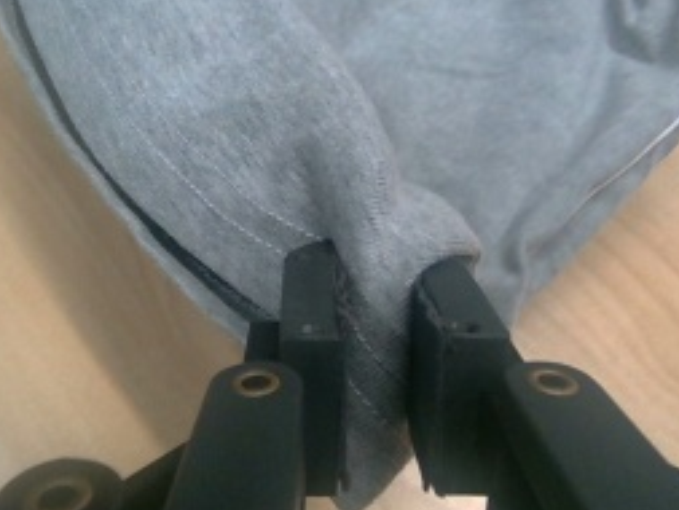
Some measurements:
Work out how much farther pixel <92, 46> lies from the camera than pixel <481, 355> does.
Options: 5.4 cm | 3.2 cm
5.4 cm
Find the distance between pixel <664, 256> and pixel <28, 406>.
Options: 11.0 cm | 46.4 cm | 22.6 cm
22.6 cm
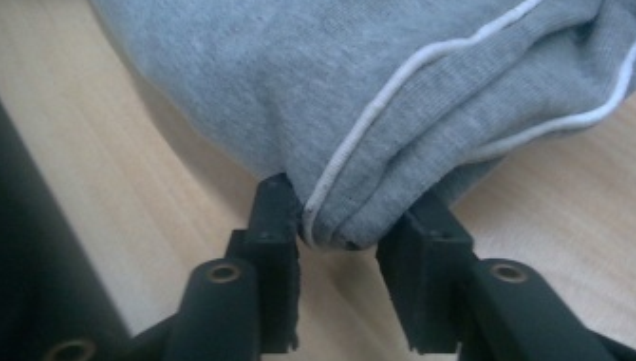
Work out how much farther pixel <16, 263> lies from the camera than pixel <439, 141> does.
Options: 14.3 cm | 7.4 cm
7.4 cm
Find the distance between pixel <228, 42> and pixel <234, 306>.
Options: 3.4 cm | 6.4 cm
6.4 cm
